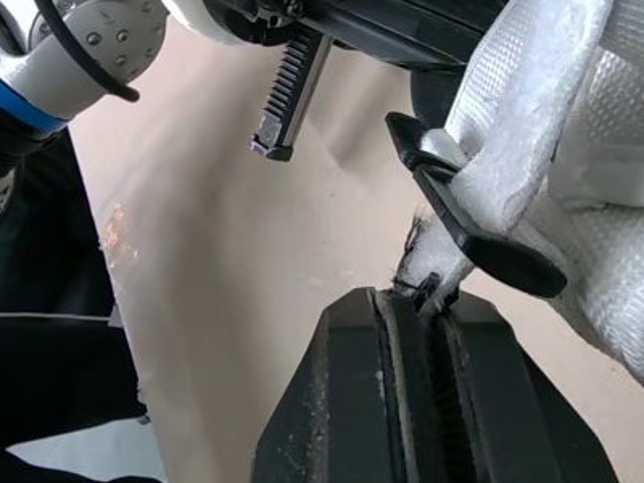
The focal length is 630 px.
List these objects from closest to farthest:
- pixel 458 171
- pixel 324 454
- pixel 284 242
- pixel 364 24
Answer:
1. pixel 324 454
2. pixel 458 171
3. pixel 364 24
4. pixel 284 242

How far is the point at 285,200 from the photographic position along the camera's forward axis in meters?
0.243

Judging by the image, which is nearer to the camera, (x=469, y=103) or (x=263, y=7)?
(x=469, y=103)

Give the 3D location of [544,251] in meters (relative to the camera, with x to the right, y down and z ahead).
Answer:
(0.029, 0.001, 0.080)

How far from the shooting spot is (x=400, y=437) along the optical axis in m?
0.061

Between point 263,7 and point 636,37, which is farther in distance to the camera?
point 263,7

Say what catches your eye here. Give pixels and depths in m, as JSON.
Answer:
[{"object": "strap", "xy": [509, 97], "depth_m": 0.081}]

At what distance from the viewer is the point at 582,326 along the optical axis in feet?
0.261

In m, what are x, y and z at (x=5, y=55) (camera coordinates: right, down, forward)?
(-0.115, -0.067, 0.232)

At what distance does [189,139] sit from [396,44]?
184mm

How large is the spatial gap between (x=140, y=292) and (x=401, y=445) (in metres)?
0.267

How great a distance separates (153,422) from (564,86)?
23.8cm

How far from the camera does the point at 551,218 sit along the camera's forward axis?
8.4 cm

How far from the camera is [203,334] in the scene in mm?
258

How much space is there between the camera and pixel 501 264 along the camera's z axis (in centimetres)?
7.5

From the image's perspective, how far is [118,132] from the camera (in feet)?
1.278

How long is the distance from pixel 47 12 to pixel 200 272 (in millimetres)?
115

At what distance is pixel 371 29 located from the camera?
15.8cm
